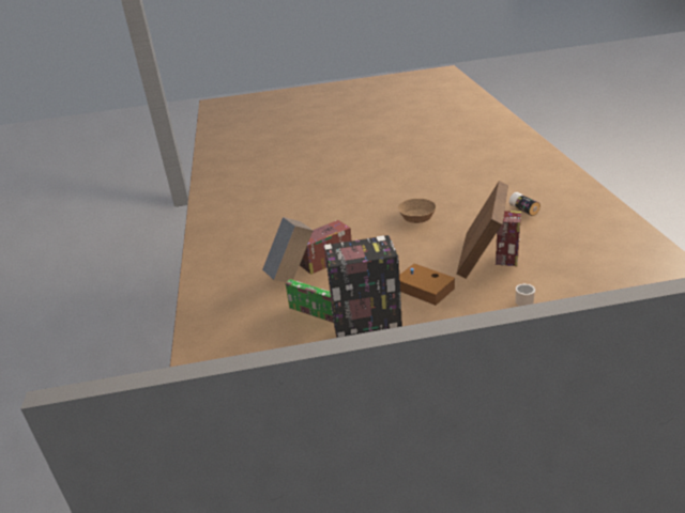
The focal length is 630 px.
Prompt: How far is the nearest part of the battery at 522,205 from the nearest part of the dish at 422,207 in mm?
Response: 161 mm

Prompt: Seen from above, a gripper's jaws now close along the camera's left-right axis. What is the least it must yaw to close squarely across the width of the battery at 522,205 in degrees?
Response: 28°

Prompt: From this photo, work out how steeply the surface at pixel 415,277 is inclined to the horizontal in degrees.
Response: 3°

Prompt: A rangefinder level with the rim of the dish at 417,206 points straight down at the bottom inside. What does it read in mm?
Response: 22 mm

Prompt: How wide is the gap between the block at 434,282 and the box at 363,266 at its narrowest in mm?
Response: 71 mm

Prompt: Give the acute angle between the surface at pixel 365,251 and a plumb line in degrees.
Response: 90°

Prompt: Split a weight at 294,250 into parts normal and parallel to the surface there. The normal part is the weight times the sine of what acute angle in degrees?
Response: 0°

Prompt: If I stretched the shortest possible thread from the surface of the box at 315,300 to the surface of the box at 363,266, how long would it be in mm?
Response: 13 mm

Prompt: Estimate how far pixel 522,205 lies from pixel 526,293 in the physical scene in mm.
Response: 310 mm

